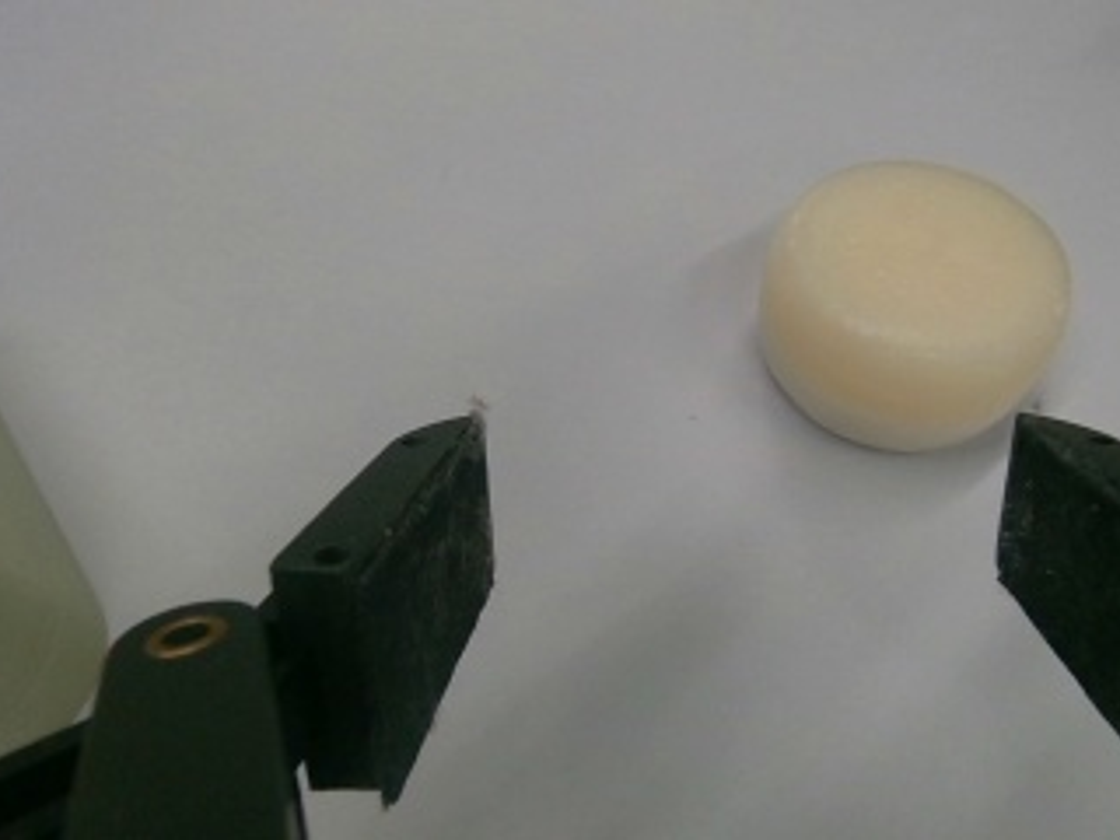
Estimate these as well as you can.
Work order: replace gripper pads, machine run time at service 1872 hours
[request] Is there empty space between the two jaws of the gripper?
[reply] Yes, the gripper's jaws are open with nothing held between them.
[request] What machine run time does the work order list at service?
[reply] The work order lists a run time of 1872 hours.
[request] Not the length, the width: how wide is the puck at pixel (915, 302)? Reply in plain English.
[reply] roughly 0.064 m
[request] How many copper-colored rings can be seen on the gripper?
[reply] Just one.
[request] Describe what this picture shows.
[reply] A dark gripper with open jaws is over a pale surface, with a rounded cream-colored object near the right jaw and part of a pale greenish object at the left edge.
